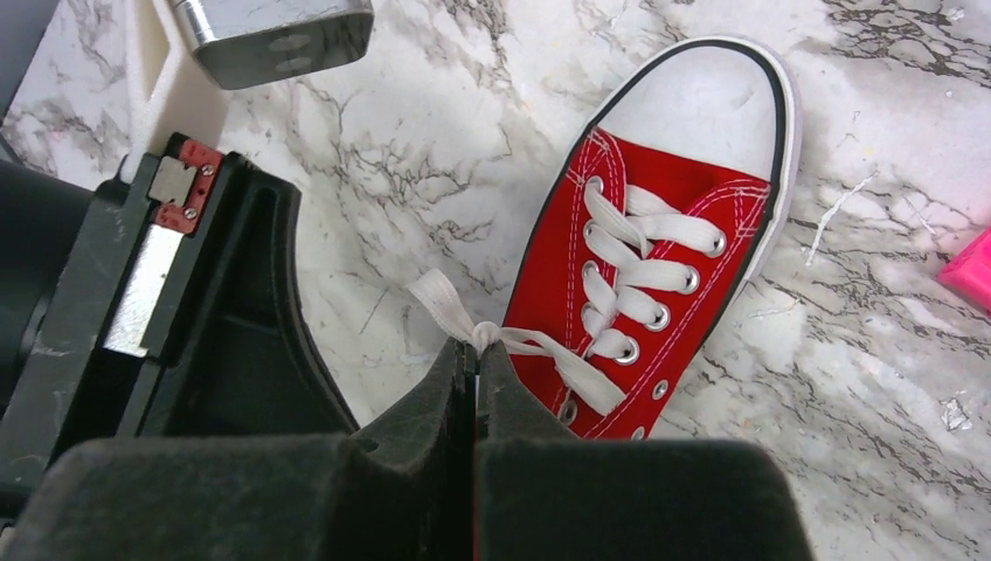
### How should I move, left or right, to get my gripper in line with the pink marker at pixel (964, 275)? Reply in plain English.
With the gripper as reference, the pink marker at pixel (964, 275) sits to the right.

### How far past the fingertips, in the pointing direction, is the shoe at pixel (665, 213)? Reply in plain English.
Projected onto the approach axis, the distance from the fingertips to the shoe at pixel (665, 213) comes to 0.057 m.

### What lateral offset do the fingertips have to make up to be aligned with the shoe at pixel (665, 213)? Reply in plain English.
The side offset from the fingertips to the shoe at pixel (665, 213) works out to 0.066 m to the right.

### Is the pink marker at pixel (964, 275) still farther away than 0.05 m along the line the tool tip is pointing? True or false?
false

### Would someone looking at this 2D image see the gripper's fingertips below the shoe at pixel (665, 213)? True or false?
True.

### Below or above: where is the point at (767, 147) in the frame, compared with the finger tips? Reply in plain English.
The point at (767, 147) appears above the finger tips in the frame.

